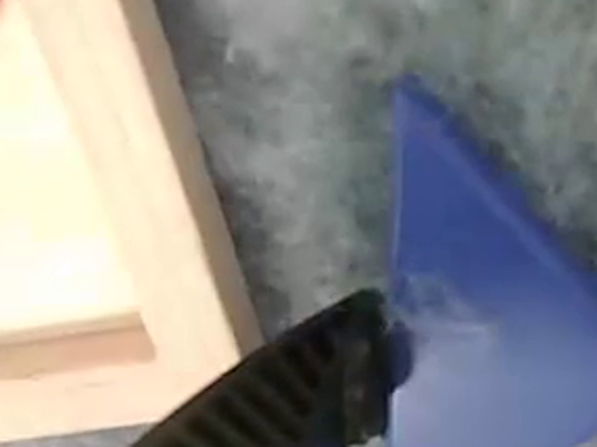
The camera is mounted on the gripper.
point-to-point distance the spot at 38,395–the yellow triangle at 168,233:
not in frame
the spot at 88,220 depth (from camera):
128 millimeters
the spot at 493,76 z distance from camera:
109 millimeters
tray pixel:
3,241
